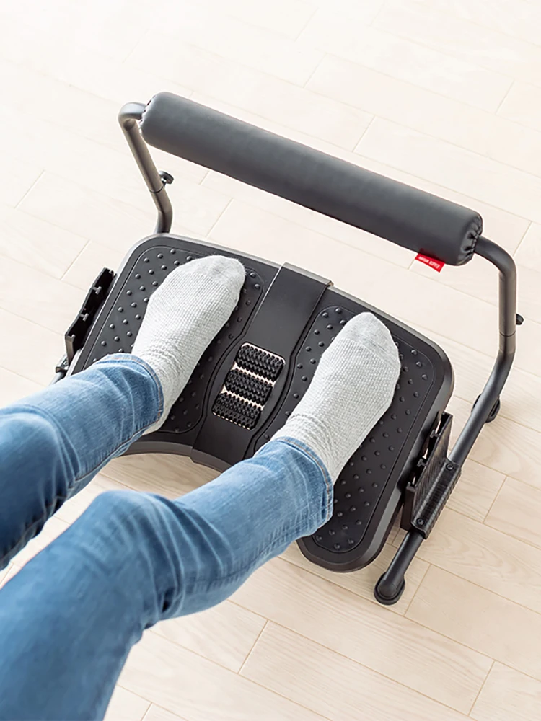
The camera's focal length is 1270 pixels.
Judging from the image, the black footrest platform at (x=277, y=384) is about 1.4 ft long.
The physical width of the white sock at (x=187, y=320) comes out to 0.3 ft.
The estimate for the length of the padded black roller bar at (x=311, y=179) is 1.2 ft.
The camera is separated from the black plastic side bracket at (x=431, y=482) by 5.0 ft.
